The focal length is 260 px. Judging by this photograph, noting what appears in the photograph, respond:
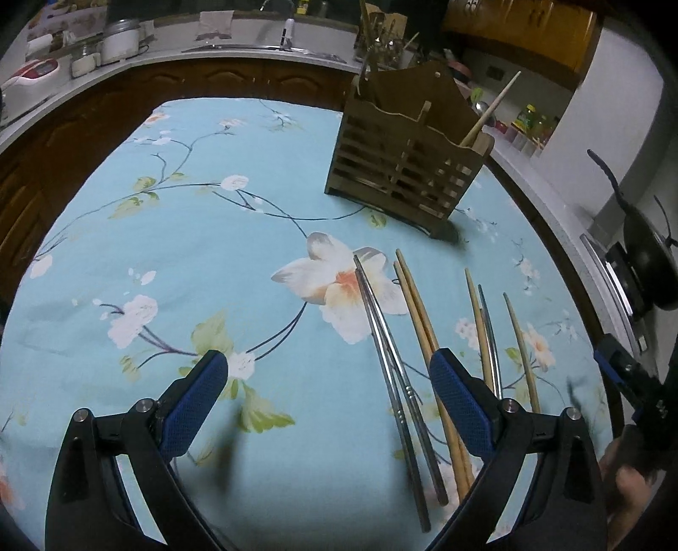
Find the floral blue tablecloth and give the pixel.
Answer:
(191,254)

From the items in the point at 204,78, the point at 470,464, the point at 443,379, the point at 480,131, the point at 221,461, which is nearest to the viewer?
the point at 443,379

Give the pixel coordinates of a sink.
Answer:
[263,44]

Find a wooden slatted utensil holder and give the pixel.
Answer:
(406, 169)

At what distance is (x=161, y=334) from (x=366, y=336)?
0.490 feet

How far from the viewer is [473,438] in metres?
0.065

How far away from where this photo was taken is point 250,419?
13.8cm

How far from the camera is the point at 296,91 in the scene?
982 mm

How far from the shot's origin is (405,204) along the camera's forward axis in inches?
10.71

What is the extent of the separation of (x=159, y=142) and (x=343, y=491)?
454 mm

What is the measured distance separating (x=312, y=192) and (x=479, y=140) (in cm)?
19.6

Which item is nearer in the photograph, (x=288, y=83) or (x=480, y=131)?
(x=480, y=131)

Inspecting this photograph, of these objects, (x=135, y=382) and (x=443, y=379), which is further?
(x=135, y=382)

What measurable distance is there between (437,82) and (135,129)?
1484mm

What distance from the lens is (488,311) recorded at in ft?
0.787

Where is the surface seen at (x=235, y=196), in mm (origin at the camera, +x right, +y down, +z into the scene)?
(-94, -84, 250)

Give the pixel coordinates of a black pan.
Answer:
[648, 262]

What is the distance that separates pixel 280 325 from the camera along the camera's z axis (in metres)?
0.181

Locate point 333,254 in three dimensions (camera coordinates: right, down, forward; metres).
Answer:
(0.007, -0.022, 0.233)

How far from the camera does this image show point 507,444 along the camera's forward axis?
4.8 centimetres

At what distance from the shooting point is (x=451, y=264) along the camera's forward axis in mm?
267
